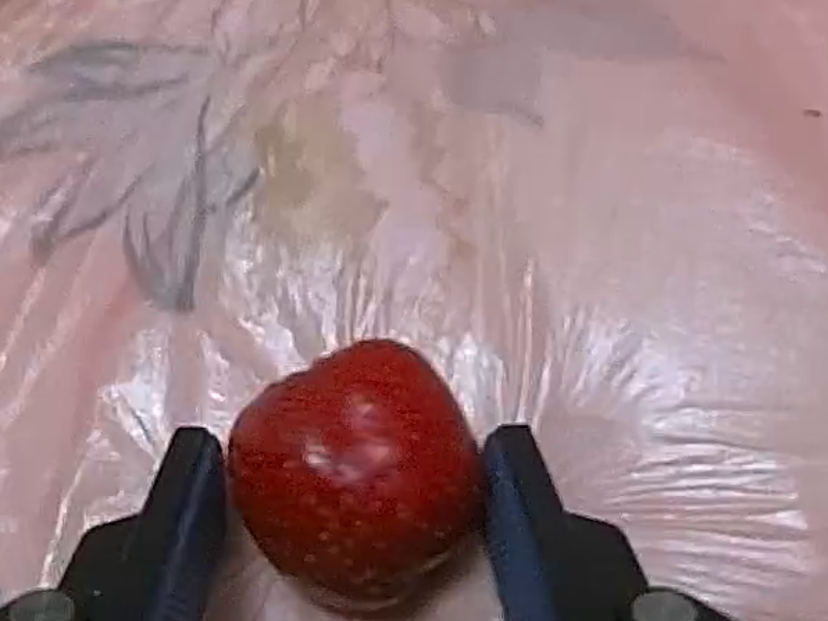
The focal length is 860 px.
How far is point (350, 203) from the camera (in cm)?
15.3
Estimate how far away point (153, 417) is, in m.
0.133
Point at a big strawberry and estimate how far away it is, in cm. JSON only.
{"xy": [356, 477], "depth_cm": 10.0}
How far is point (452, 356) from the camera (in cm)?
13.2
